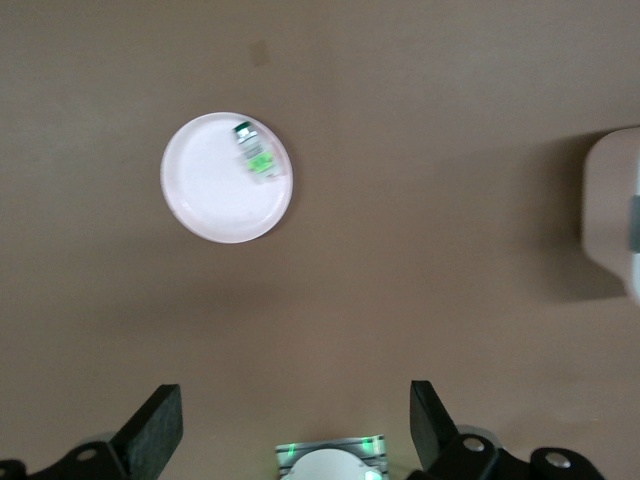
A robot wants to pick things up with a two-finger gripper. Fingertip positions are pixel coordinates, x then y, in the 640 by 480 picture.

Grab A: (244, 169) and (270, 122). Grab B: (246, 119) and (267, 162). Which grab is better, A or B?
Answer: A

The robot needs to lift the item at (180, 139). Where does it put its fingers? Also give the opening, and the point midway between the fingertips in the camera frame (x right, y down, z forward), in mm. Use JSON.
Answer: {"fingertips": [[247, 222], [257, 243]], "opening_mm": 34, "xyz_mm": [-106, -17, 584]}

